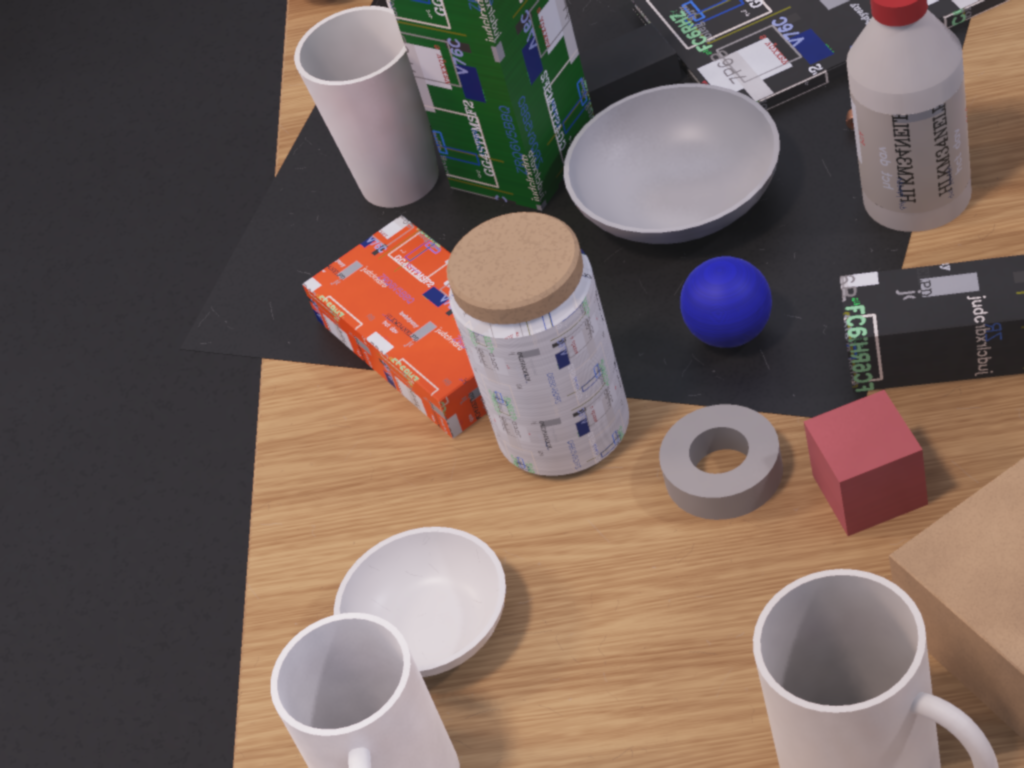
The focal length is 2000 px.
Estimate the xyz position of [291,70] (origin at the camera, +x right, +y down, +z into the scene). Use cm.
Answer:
(-15.4, -21.8, 139.1)

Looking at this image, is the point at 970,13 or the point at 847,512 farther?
the point at 970,13

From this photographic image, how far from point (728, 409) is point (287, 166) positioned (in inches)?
15.55

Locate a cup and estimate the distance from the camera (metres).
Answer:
[372, 104], 1.198 metres

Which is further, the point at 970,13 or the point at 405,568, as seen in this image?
the point at 970,13

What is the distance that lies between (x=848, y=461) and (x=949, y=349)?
103 mm

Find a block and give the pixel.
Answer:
[629, 66]

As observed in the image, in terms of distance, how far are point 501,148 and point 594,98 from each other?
0.307ft

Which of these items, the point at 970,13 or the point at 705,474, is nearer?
the point at 705,474

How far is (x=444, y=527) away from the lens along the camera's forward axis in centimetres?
108.7

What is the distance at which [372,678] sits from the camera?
97.4 centimetres

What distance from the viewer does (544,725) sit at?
38.95 inches

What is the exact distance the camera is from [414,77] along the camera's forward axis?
47.70 inches

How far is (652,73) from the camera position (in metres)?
1.278

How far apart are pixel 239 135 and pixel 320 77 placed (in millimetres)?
1596

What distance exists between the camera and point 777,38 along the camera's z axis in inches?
50.53

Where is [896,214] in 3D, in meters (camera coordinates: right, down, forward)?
(0.222, -0.098, 1.151)

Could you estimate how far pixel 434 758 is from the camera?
3.102 ft

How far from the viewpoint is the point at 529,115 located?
1.195 metres
